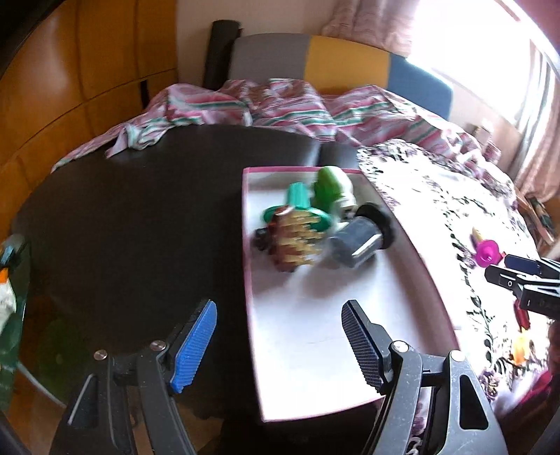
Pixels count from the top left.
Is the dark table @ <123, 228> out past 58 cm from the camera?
Nope.

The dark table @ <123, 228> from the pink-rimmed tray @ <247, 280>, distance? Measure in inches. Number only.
8.5

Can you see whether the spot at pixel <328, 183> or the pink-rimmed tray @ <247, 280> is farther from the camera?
spot at pixel <328, 183>

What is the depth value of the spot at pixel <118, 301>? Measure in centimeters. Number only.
18.1

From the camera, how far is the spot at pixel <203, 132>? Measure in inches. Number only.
18.4

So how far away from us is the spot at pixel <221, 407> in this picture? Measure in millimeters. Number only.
133

